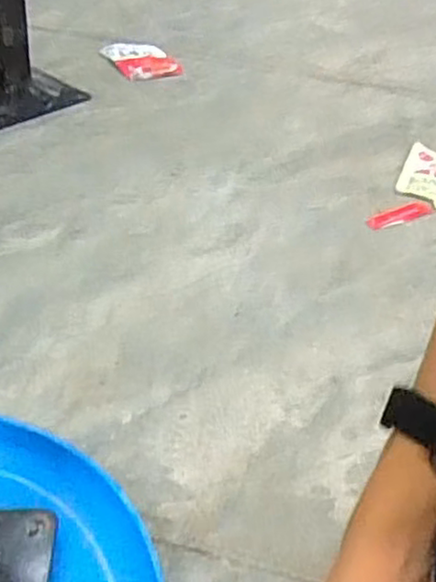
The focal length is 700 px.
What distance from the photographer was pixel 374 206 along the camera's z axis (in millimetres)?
757

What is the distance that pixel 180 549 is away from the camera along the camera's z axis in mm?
438

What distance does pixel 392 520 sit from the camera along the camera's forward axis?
324 mm

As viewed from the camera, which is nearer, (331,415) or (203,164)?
(331,415)

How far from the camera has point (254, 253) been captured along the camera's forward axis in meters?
0.670

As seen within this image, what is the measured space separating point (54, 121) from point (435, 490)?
68.1 centimetres

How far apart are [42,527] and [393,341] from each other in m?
0.319

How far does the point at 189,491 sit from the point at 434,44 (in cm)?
102.0

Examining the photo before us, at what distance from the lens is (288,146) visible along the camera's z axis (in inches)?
33.19

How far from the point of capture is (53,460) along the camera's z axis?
0.456 meters

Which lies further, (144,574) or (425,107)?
(425,107)

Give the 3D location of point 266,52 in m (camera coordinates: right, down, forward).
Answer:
(0.078, -0.380, 1.083)

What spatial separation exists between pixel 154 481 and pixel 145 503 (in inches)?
0.68

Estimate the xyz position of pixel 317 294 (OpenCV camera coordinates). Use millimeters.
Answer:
(90, 2, 631)

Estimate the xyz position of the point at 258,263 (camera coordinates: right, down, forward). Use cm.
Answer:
(3.8, -2.6, 65.8)

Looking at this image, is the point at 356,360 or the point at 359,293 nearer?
the point at 356,360

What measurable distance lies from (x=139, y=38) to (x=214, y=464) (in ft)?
2.724

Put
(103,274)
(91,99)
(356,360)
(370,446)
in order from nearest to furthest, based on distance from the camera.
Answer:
(370,446), (356,360), (103,274), (91,99)

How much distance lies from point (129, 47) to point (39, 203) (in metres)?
0.423

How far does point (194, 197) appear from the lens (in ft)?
2.436

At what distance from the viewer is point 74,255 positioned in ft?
2.121

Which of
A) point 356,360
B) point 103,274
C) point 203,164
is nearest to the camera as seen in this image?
point 356,360

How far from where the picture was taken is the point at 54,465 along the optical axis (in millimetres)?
454
